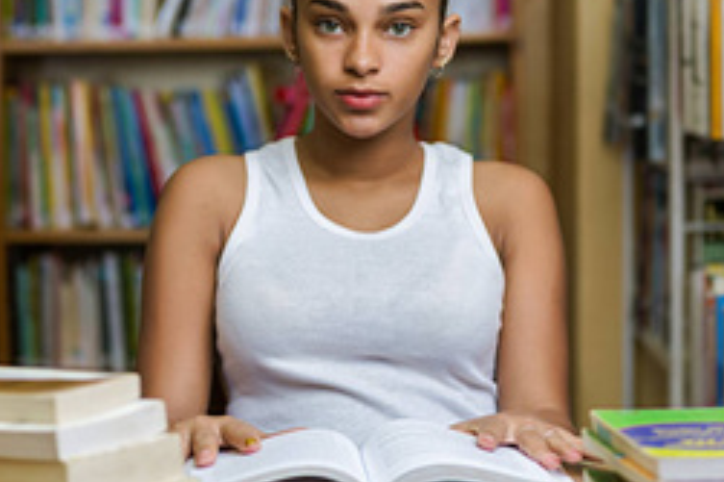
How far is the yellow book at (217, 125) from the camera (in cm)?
392.4
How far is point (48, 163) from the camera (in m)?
3.89
